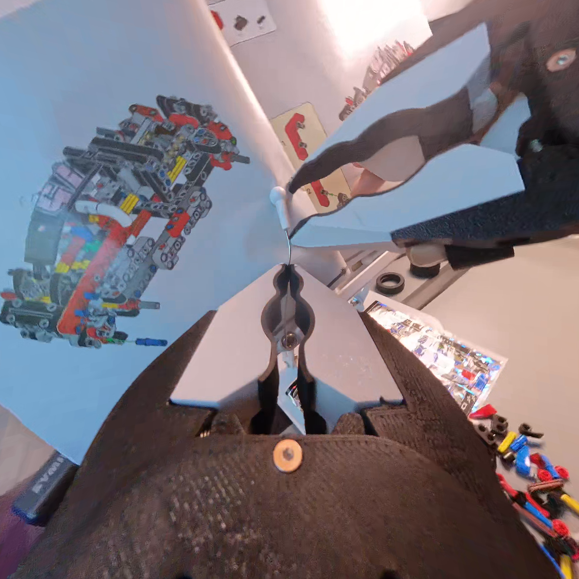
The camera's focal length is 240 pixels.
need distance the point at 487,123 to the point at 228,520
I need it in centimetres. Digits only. 16.1
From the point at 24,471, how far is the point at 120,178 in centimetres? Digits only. 46.4
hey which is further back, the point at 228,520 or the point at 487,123 point at 487,123
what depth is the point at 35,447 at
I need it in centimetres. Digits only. 35.7
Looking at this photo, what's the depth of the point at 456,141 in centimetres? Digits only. 11.5
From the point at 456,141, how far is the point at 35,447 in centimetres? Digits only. 59.5
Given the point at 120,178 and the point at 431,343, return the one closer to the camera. point at 120,178
